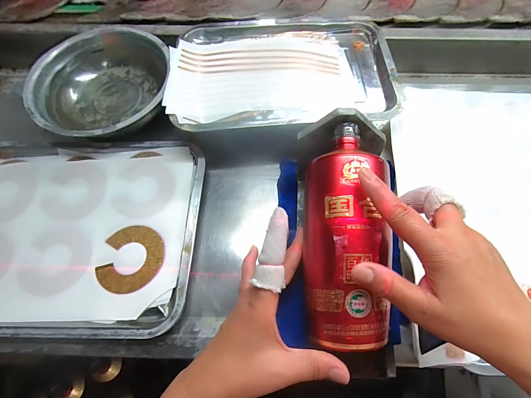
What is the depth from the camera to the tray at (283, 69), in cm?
41.3
